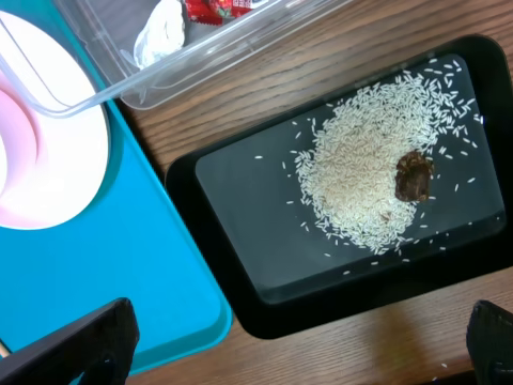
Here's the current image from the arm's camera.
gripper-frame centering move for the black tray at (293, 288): left 9 millimetres, then down 164 millimetres
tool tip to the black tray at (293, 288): 264 millimetres
